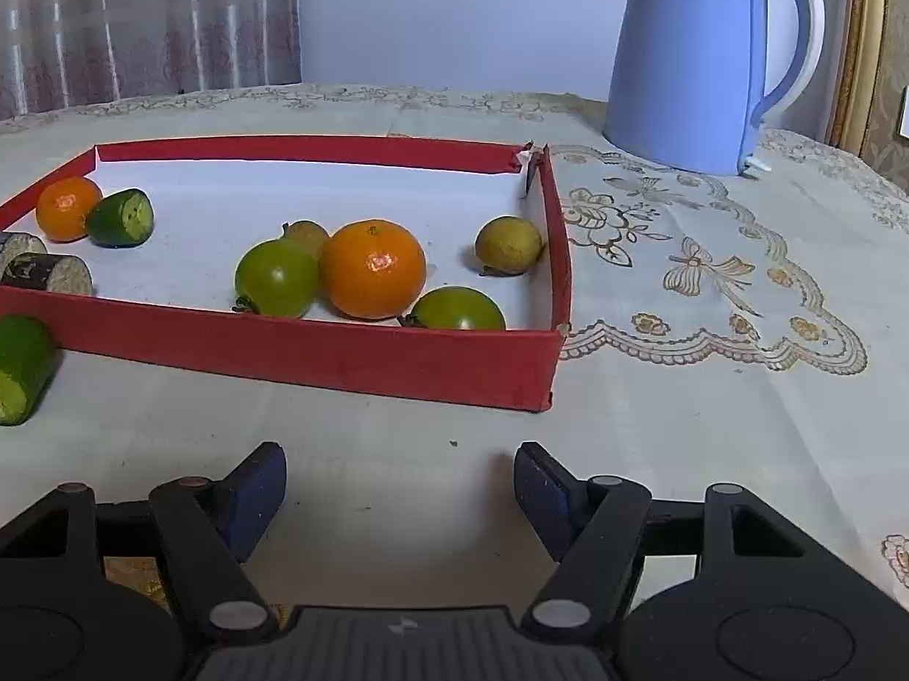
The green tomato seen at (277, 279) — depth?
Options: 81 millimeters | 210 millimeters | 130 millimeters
210 millimeters

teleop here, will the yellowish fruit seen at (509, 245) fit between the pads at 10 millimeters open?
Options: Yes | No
No

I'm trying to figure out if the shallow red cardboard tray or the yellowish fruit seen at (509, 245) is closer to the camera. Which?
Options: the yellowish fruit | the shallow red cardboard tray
the shallow red cardboard tray

